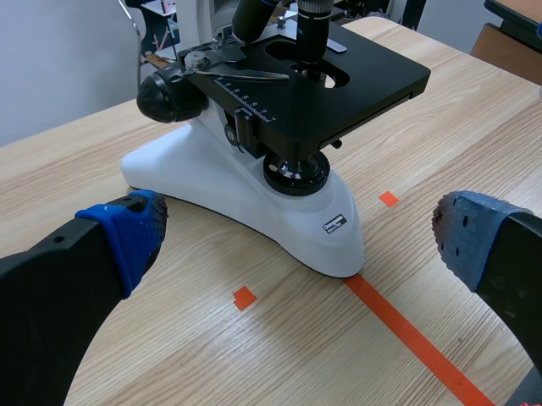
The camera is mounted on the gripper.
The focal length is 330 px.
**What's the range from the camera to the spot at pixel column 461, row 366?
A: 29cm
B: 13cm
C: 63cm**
A

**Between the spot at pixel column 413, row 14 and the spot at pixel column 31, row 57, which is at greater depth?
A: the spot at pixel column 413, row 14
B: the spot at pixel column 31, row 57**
A

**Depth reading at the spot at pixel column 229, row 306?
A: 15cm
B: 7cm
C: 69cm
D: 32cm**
D

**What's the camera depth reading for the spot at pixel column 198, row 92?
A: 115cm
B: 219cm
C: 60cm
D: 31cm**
D

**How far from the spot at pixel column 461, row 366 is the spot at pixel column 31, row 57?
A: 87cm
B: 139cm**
B

